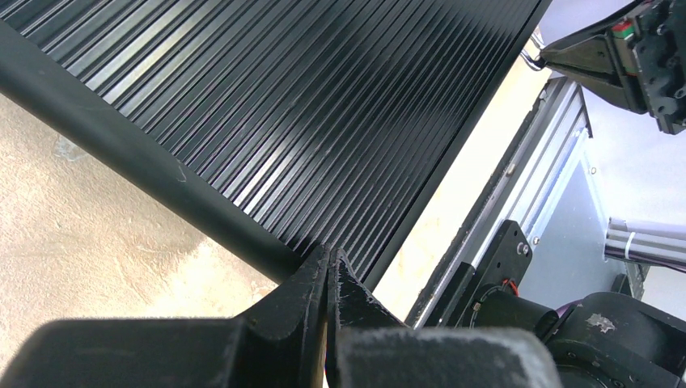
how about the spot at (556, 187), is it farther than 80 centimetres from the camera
no
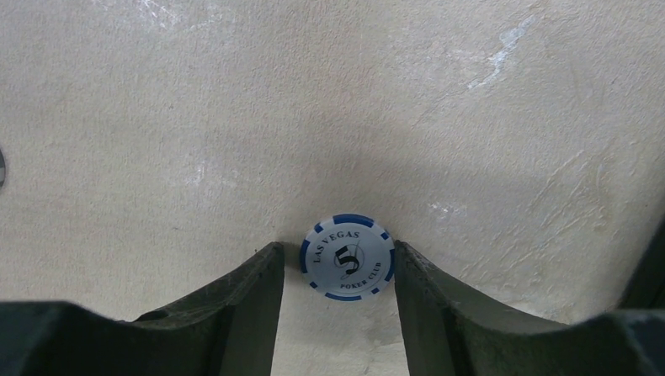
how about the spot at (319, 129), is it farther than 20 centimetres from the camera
no
